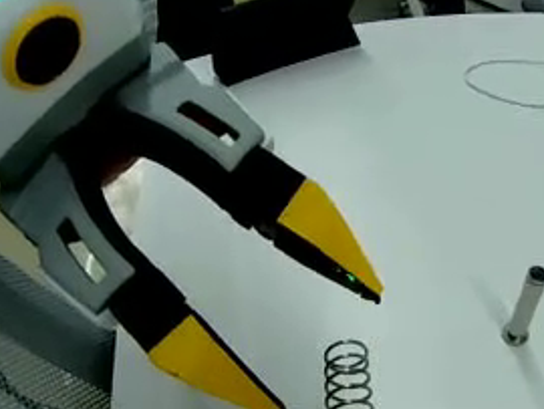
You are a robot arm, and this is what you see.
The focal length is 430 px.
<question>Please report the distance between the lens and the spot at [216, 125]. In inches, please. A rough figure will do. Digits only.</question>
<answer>6</answer>
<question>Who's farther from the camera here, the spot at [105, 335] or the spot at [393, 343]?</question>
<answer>spot at [105, 335]</answer>
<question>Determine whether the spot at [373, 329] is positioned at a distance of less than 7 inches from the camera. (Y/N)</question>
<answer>N</answer>
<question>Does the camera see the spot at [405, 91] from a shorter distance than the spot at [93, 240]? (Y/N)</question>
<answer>N</answer>
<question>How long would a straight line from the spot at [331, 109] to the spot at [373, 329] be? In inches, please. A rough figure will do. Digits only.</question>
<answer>12</answer>
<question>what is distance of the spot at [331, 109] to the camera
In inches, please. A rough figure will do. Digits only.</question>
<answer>19</answer>
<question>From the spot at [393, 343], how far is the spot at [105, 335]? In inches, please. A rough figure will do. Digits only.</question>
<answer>8</answer>
